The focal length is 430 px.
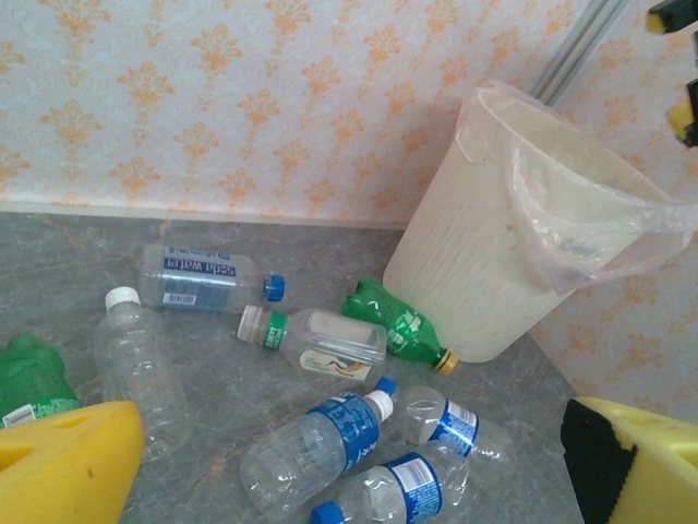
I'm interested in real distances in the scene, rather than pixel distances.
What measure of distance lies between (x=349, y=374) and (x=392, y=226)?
16.33 inches

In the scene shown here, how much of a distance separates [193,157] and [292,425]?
0.389m

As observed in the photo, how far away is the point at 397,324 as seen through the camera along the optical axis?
0.533m

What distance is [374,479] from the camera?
371mm

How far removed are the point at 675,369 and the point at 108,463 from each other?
2.489 ft

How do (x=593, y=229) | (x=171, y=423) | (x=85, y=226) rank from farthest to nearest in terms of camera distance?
(x=85, y=226) > (x=593, y=229) > (x=171, y=423)

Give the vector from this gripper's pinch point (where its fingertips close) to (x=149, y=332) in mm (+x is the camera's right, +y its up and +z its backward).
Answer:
(-175, -27, -289)

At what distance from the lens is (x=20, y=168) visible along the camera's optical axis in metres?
0.500

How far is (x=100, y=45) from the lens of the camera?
0.450 metres

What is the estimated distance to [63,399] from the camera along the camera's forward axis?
0.313m

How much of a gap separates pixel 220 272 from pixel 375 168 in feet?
1.239

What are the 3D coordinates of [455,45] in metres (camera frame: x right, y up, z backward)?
(0.167, 0.325, -0.637)

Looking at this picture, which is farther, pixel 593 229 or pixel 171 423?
pixel 593 229

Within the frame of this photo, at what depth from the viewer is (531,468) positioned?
515 millimetres

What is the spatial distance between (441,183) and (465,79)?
0.254 metres

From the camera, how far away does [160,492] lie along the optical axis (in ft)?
1.126

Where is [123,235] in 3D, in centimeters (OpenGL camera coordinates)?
(-27.3, 3.4, -52.9)

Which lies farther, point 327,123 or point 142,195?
point 327,123

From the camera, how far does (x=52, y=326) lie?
1.338ft

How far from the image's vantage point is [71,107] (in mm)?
480

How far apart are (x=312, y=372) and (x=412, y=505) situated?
0.177 metres

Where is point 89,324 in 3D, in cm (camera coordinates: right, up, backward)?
(-25.3, -6.2, -42.5)

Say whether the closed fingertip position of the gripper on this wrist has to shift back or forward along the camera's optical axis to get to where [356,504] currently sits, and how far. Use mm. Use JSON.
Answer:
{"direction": "forward", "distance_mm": 266}

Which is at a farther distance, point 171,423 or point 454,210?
point 454,210

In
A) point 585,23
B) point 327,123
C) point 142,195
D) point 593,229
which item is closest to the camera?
point 593,229

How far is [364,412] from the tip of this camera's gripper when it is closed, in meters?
0.328

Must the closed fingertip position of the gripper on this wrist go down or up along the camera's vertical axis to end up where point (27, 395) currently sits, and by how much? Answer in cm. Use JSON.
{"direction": "down", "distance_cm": 6.0}
